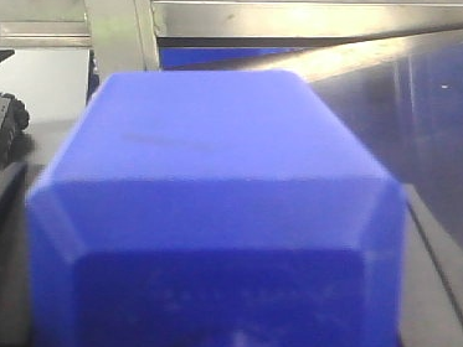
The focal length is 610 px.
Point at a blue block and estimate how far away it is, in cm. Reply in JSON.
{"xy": [217, 227], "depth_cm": 6.9}
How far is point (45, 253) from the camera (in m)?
0.069
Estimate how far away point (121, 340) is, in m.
0.070
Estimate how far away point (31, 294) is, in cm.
7.5
